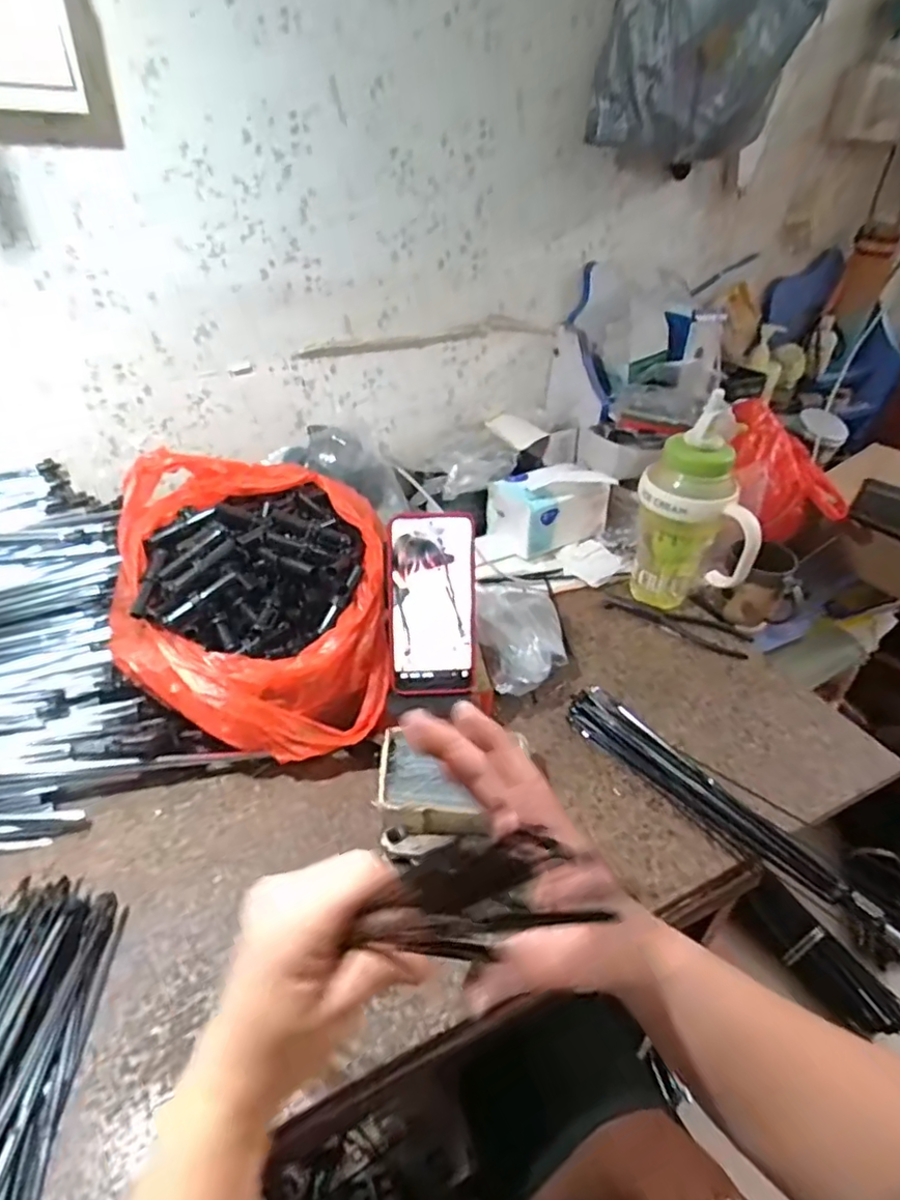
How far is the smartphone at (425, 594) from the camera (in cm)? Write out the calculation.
Edge pixels: (431, 513), (431, 697)
Real size parallel to the image plane ≈ 16.7 cm
Apparent size = 697 − 513 = 184 px
Focal length ≈ 630 px
Distance = focal length × real size ÷ apparent size = 630 × 16.7 ÷ 184 = 57.2 cm
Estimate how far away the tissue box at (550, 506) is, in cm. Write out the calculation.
Edge pixels: (487, 522), (616, 484)
Real size parallel to the image plane ≈ 18.3 cm
Apparent size = √((616 − 487)² + (522 − 484)²) = 134 px
Distance = focal length × real size ÷ apparent size = 630 × 18.3 ÷ 134 = 86.0 cm
